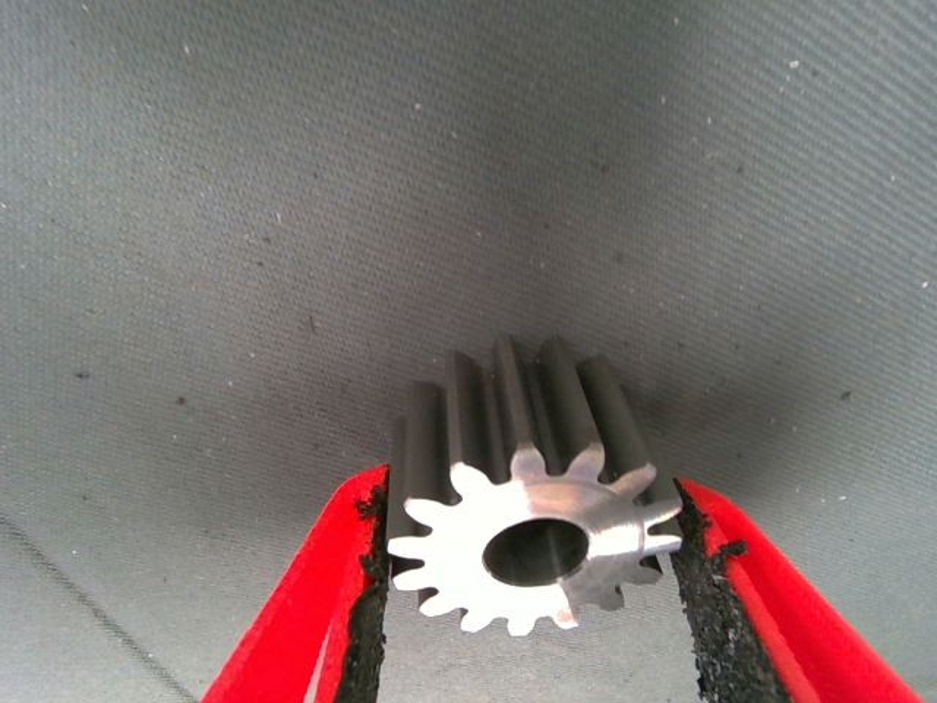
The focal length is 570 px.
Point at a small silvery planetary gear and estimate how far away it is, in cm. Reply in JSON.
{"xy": [532, 506], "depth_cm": 7.4}
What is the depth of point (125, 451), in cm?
9.4
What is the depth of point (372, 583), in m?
0.073
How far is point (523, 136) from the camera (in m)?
0.071
